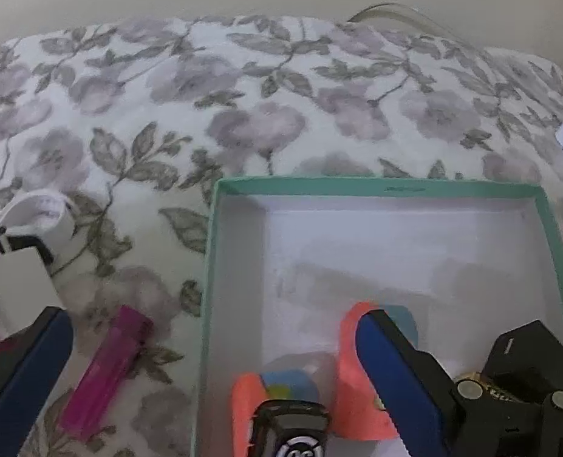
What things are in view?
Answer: teal-rimmed box, magenta stick-like item, white ring, red-and-blue items, black item, gripper fingers
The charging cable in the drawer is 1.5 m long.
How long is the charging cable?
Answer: The charging cable is 1.5 m long.
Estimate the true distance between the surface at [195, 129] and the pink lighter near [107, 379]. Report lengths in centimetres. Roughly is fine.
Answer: Roughly 18cm
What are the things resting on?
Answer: They are on a pale fabric with a grey floral print.
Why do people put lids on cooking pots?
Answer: A lid keeps heat and steam in, so food cooks faster.
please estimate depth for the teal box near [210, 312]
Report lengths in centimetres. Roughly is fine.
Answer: Roughly 18cm
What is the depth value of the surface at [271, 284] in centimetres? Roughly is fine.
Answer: Roughly 21cm
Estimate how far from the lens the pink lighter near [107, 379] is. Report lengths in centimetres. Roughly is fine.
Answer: Roughly 17cm
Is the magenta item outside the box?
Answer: yes, it's outside
